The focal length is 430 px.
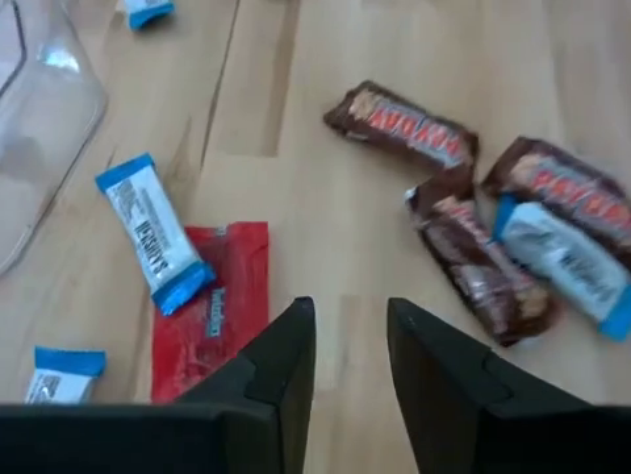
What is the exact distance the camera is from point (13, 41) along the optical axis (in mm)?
184

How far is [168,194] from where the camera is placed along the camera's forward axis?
0.247 m

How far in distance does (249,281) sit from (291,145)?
90 mm

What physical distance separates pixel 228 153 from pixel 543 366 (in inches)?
8.25

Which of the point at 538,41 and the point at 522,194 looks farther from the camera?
the point at 538,41

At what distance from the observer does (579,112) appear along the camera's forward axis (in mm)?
276

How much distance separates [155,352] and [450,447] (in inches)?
6.85

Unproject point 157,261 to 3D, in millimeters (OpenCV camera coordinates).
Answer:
(-80, 12, 214)

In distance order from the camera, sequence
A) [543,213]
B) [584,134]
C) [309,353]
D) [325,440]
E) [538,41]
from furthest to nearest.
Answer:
[538,41] → [584,134] → [543,213] → [325,440] → [309,353]

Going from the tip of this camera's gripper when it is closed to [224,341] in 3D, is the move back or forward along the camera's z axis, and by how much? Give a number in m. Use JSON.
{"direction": "forward", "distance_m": 0.099}

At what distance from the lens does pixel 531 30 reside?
30.4 centimetres

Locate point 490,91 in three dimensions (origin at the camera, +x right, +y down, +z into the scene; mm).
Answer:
(116, -96, 281)

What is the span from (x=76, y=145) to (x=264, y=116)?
0.116 metres

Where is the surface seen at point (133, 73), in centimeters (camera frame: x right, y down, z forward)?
(-12.1, -10.8, 28.1)

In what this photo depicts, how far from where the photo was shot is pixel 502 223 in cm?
22.9

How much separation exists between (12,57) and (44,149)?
8.1cm

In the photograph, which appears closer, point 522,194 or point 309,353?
point 309,353

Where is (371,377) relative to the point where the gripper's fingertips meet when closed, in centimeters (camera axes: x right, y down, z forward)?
(1.8, 4.9, 10.2)

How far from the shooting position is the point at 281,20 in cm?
30.2

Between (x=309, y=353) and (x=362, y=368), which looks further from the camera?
(x=362, y=368)

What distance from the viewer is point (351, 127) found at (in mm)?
255

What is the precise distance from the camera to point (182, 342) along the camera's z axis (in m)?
0.208

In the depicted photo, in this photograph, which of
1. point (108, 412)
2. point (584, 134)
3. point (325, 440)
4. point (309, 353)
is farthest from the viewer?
point (584, 134)

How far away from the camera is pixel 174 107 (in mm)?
271

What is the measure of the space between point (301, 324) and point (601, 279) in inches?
7.74

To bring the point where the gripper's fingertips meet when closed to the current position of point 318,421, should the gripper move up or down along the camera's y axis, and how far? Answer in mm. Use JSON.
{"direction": "down", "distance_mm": 68}

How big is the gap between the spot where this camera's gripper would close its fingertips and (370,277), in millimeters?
123
